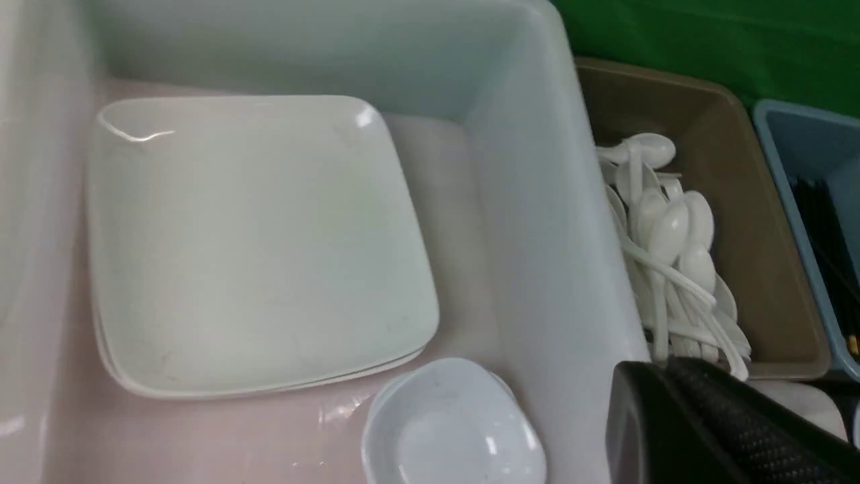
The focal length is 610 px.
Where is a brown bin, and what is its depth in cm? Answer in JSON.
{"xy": [772, 255], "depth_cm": 59.6}
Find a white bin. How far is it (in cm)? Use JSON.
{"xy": [557, 202], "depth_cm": 46.5}
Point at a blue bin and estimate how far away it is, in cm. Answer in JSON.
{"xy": [793, 161], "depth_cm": 76.0}
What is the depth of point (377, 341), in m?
0.458
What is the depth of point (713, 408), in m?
0.098
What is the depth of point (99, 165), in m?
0.448
